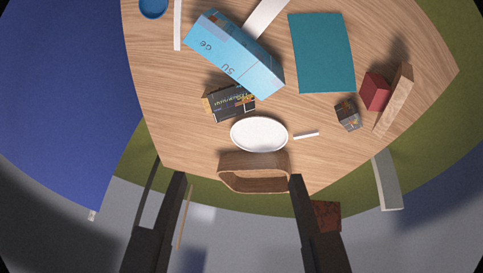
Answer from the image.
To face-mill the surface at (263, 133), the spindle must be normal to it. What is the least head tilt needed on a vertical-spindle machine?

0°

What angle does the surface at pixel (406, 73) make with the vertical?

0°

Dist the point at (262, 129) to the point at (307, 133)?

12cm

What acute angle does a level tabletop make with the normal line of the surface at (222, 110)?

62°

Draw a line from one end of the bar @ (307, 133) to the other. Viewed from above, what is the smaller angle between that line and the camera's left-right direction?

28°

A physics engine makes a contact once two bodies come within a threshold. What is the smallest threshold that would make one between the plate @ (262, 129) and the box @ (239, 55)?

8cm

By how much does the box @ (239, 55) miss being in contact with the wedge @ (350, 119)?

15cm

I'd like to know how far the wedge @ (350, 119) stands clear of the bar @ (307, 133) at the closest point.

7cm

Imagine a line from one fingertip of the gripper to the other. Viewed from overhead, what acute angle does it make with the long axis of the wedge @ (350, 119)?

42°

